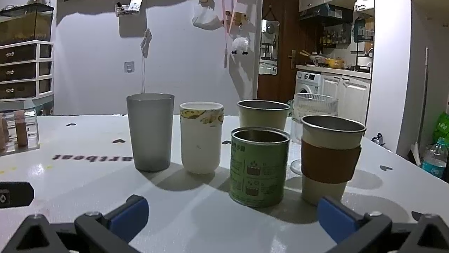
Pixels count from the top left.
Query: The white paper cup near (201, 118) is how far from the camera?
A) 57.3 cm
B) 35.8 cm
C) 22.4 cm
D) 14.0 cm
Result: B) 35.8 cm
Query: Before the grasp: does the white paper cup near (201, 118) fit within a 13 cm grip aperture?
A) Yes
B) No
Result: A) Yes
Query: Work out how long the green metal cup near (260, 150) is.
A) 20.8 cm
B) 14.7 cm
C) 10.5 cm
Result: C) 10.5 cm
